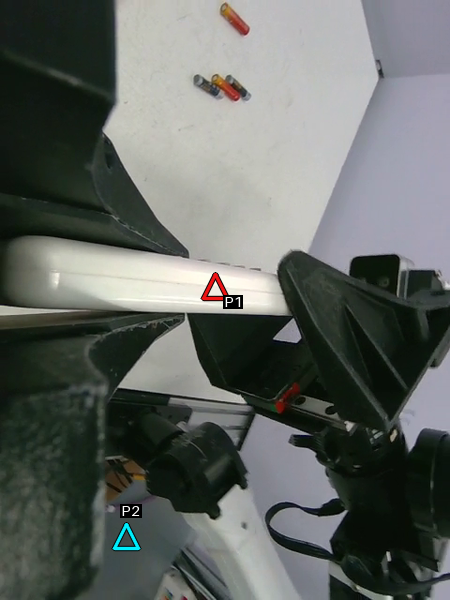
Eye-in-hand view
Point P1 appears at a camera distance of 11.6 cm.
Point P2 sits 53.1 cm from the camera.
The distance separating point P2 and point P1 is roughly 56.1 cm.
